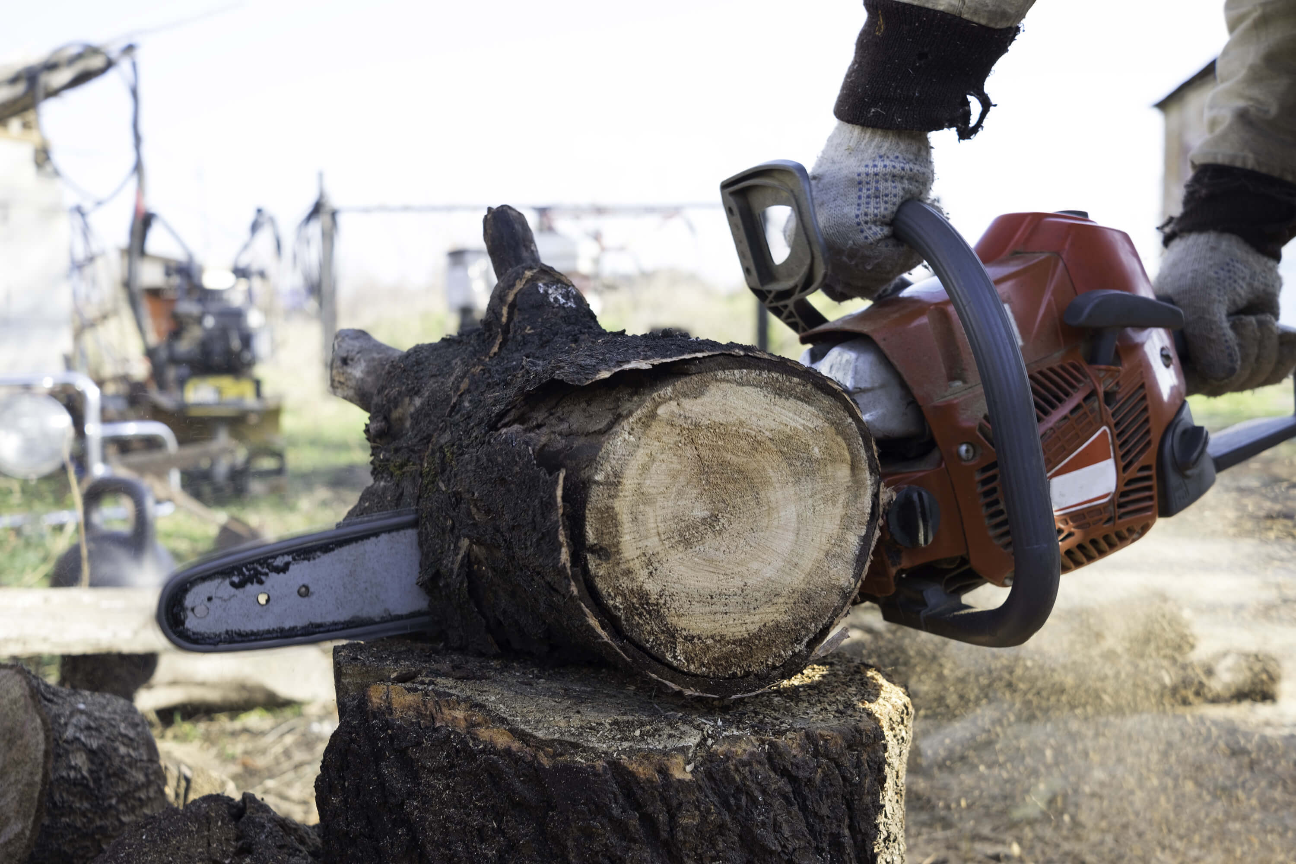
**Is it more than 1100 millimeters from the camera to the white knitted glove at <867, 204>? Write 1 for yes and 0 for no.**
0

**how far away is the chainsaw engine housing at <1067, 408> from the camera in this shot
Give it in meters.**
0.715 meters.

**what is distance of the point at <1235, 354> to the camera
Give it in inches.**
32.9 inches.

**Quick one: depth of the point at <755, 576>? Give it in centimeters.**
56.4 centimeters.

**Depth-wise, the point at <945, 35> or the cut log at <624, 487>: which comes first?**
The cut log at <624, 487>.

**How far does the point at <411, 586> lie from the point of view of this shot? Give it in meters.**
0.663 meters.

